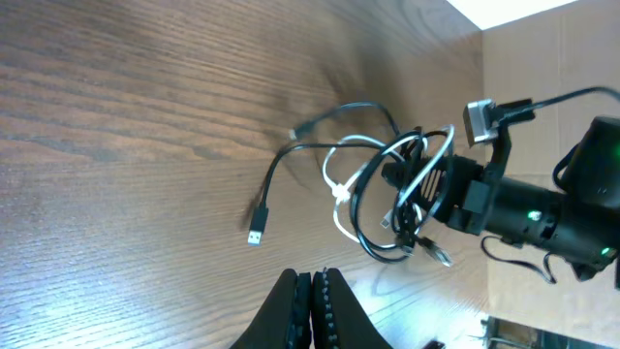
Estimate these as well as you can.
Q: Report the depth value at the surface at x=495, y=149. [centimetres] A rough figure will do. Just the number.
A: 29
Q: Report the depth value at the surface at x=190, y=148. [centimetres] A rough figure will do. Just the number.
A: 29
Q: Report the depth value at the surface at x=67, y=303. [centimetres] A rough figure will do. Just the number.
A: 22
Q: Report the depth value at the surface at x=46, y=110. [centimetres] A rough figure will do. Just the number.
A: 22
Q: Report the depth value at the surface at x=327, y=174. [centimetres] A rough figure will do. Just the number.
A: 42
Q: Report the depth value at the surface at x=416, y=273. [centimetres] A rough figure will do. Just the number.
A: 60
